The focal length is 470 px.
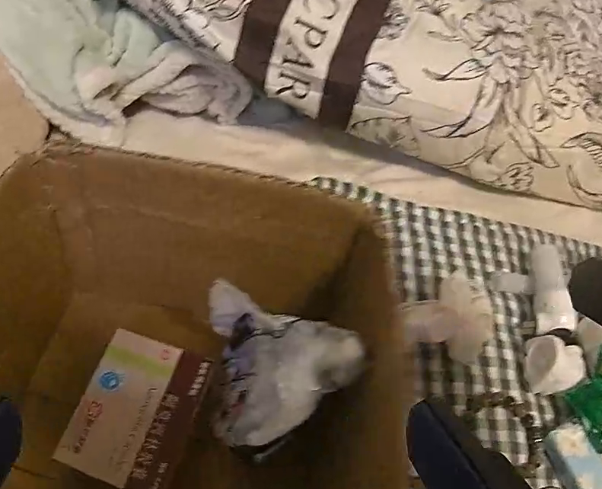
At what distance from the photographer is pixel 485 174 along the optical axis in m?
0.517

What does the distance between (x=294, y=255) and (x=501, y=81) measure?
347 millimetres

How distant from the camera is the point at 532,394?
362mm

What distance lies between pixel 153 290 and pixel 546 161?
0.459 m

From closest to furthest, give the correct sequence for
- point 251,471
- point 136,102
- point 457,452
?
point 457,452 < point 251,471 < point 136,102

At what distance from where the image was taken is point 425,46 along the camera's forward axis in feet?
1.475

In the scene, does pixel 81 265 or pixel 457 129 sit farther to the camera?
pixel 457 129

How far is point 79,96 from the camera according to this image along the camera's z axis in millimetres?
447

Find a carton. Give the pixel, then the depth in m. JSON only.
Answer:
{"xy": [133, 415], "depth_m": 0.263}

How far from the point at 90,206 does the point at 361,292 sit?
0.597 feet

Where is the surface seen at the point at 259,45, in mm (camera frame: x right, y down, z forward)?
(-35, -200, 440)

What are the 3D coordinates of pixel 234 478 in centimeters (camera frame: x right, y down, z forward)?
(-3.9, 15.1, 27.3)

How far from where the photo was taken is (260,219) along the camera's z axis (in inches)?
10.98

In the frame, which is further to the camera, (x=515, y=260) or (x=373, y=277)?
(x=515, y=260)

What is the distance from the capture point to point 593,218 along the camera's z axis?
54.9 centimetres

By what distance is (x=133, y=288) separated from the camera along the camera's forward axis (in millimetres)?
342

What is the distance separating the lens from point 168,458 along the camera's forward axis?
25.0cm

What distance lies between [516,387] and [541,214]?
10.20 inches
